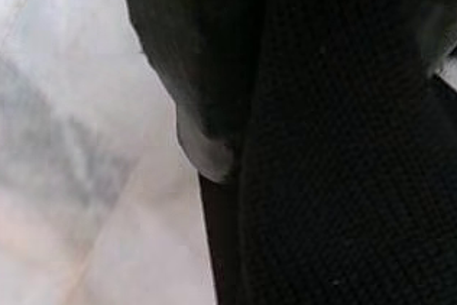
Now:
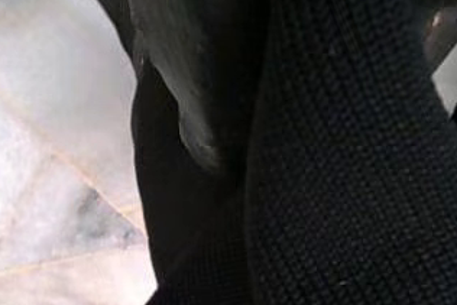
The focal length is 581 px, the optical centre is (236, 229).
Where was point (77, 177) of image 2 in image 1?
out of view
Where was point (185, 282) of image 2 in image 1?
on the gripper
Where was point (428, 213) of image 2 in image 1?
on the gripper
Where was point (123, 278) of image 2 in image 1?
out of view
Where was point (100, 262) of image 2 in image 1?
out of view
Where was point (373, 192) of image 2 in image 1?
on the gripper
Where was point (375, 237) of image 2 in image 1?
on the gripper
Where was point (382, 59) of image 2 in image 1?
on the gripper
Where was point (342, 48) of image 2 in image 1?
on the gripper
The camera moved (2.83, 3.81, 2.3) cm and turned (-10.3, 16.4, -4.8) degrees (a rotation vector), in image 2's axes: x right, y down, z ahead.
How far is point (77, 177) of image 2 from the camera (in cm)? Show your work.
Match in image 1: out of view, so can't triangulate
Estimated depth ≈ 78.8 cm
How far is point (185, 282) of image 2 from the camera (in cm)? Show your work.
Match in image 1: it moves with the camera, so can't triangulate
Estimated depth ≈ 8.2 cm
